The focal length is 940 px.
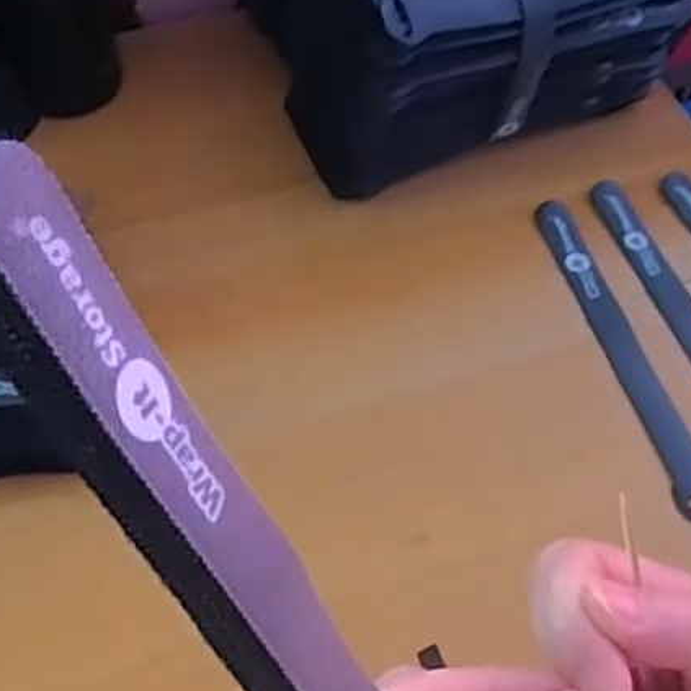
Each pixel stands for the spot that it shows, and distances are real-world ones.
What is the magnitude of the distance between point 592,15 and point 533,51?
4.1 cm

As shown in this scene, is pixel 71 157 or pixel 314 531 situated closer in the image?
pixel 314 531

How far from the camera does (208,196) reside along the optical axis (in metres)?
0.572

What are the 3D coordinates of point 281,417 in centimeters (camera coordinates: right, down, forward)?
(-3.4, 3.8, 49.8)

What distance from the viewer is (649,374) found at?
48.4cm

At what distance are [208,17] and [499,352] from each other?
358 mm

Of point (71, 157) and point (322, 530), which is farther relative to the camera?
point (71, 157)

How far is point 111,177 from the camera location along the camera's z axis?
0.572 metres

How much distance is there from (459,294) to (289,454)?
0.416 feet

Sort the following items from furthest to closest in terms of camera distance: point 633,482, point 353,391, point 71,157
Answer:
point 71,157 > point 353,391 > point 633,482

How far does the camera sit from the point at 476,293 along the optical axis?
51.7 cm

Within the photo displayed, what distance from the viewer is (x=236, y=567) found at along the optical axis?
6.32 inches

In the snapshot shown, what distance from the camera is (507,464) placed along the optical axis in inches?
18.85

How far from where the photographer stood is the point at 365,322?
513 mm

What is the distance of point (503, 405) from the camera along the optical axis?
1.599 ft

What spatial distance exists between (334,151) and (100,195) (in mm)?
140

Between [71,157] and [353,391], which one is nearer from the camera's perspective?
[353,391]

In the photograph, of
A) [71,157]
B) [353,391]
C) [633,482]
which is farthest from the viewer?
[71,157]

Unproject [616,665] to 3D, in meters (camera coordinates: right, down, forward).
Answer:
(0.060, 0.071, 0.206)

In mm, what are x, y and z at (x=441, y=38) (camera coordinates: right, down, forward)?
(50, -158, 491)

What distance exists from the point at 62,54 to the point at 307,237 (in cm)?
19.6

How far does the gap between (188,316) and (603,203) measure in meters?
0.252

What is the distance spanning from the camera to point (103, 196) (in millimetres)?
561
